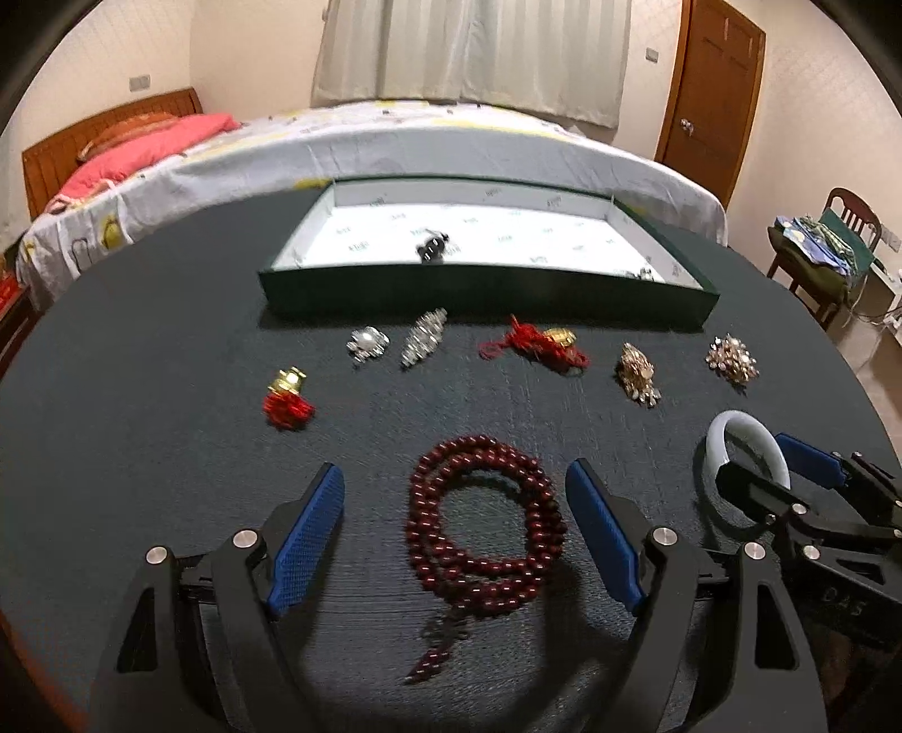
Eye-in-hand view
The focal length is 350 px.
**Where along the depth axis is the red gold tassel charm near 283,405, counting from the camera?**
Around 5.5 inches

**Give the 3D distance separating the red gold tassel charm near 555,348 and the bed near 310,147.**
Around 21.6 inches

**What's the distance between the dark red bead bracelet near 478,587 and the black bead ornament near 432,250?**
Around 8.6 inches

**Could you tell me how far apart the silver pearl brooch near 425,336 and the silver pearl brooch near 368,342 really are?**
Around 1.2 inches

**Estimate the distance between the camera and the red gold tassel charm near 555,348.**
Around 7.1 inches

